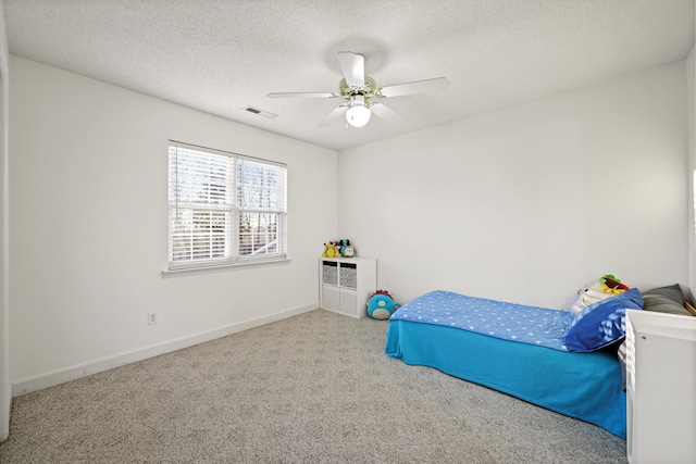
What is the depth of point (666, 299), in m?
2.043
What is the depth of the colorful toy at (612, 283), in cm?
240.4
